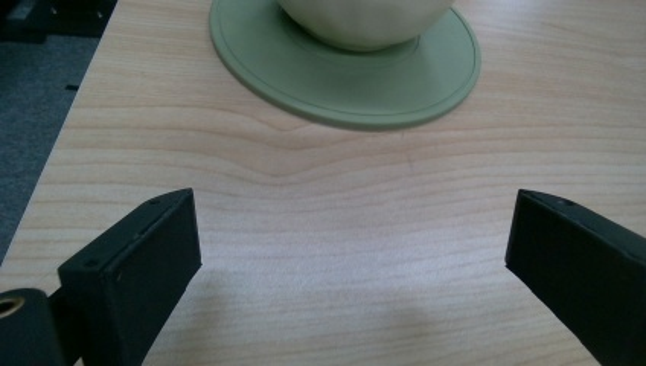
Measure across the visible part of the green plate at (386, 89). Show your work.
Physical size ≈ 13.8 cm
Opposite edges: (223, 60), (477, 73)
Size in the image = √((477 - 223)² + (73 - 60)²) = 254 px
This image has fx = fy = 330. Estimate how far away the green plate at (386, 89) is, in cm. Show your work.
Distance from the camera = focal length · physical size / size in the image = 330 · 13.8 / 254 = 17.9 cm
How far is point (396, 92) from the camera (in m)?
0.167
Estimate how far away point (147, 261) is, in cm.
6.7
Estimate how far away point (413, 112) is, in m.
0.162
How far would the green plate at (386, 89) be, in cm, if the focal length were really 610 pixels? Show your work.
Distance from the camera = focal length · physical size / size in the image = 610 · 13.8 / 254 = 33.1 cm
